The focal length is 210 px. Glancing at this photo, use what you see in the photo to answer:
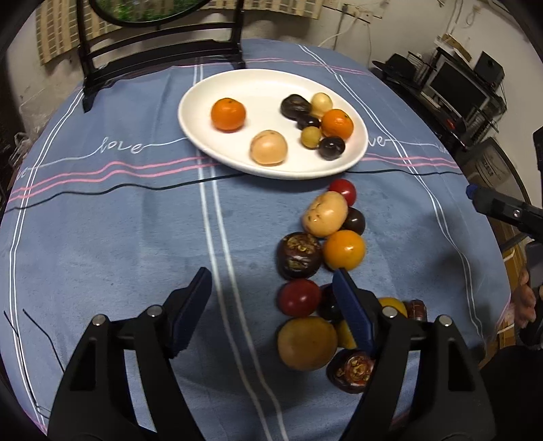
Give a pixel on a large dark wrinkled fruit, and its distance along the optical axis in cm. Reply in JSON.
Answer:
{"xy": [296, 106], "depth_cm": 26.3}

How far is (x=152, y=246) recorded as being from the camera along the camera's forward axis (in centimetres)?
16.4

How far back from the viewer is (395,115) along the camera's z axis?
0.358 metres

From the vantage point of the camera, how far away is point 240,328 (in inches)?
5.71

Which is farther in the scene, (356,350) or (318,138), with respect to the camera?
(318,138)

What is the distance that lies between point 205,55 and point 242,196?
379 mm

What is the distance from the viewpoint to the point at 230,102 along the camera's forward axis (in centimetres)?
22.0

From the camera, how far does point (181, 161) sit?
0.216 m

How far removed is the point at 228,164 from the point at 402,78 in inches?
50.50

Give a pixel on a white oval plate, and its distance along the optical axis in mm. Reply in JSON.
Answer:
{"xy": [271, 84], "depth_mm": 309}

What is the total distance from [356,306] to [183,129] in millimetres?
218

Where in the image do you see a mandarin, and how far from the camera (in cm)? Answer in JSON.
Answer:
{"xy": [227, 114], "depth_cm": 22.0}

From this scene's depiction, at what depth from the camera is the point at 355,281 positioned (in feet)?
0.587

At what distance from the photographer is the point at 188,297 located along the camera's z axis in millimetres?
84

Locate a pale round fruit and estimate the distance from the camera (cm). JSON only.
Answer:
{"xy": [269, 148], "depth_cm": 20.6}

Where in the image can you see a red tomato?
(343,192)

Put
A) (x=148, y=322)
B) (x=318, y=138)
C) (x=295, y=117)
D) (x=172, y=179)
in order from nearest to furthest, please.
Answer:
(x=148, y=322) < (x=172, y=179) < (x=318, y=138) < (x=295, y=117)

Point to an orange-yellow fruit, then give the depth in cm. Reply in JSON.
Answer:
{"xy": [344, 249], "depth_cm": 16.1}

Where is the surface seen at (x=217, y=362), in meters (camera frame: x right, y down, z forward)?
(-0.042, 0.114, 0.127)

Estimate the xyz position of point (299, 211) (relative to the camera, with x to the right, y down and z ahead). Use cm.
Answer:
(2.8, -0.4, 21.2)

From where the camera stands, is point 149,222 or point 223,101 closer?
point 149,222

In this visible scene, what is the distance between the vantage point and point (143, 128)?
9.16 inches

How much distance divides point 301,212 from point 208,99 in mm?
213
